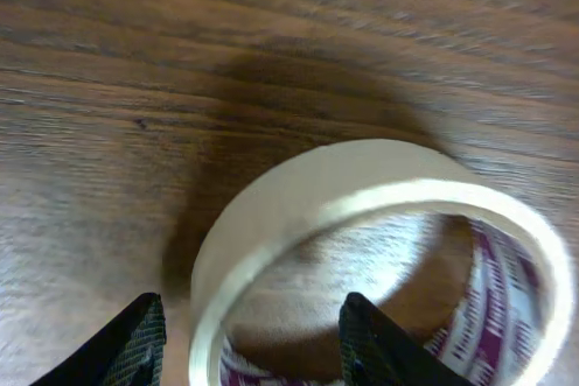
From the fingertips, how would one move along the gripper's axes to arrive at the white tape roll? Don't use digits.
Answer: right: twenty millimetres, then up: forty millimetres, then back: five millimetres
